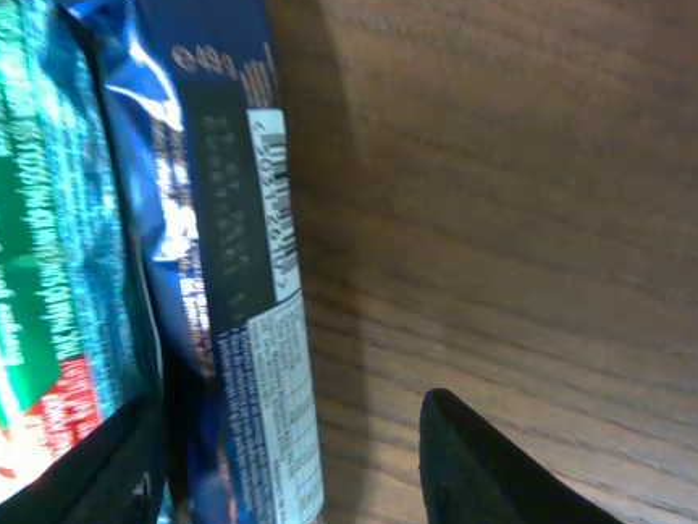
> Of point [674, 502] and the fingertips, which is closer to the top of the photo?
the fingertips
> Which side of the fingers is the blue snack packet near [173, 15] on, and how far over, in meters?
0.015 to the left
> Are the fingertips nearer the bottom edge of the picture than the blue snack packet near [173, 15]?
yes
